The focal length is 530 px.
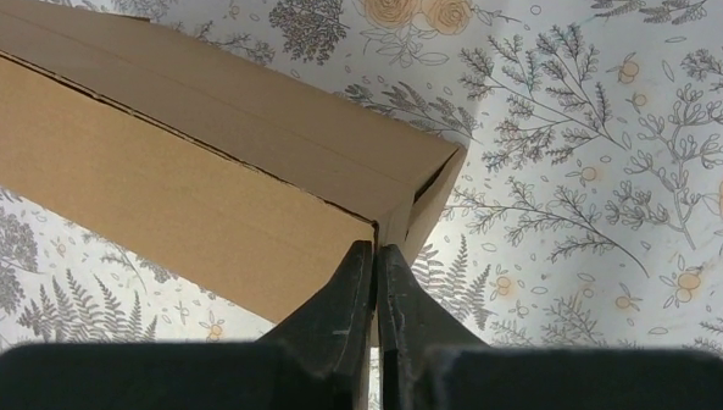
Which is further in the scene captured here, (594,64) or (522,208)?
(522,208)

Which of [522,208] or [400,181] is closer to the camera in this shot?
[400,181]

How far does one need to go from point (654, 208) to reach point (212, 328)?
0.348m

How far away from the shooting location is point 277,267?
0.202m

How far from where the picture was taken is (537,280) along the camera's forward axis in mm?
362

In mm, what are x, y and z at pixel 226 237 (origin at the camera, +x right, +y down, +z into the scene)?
(-52, 12, 206)

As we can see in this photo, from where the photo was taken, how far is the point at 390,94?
0.366 metres

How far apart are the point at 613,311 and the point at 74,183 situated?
0.328 meters

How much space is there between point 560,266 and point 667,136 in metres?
0.108

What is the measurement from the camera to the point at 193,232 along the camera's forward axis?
21.2 cm

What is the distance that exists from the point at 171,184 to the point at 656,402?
0.655 feet

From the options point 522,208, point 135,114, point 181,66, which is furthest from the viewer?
point 522,208

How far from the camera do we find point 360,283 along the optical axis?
0.355ft

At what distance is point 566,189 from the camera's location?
344mm

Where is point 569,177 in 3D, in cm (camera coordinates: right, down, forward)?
(13.7, -1.8, 34.2)

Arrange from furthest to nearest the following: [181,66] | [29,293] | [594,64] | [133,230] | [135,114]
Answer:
[29,293], [594,64], [181,66], [133,230], [135,114]

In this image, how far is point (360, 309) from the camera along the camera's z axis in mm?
95

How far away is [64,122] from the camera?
8.50 inches

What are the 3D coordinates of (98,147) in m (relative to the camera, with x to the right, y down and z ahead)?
(-0.106, -0.023, 0.214)

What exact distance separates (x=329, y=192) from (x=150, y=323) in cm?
34.2

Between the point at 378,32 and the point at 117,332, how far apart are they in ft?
1.139

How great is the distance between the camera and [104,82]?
22.1cm

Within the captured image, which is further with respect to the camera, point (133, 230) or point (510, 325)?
point (510, 325)
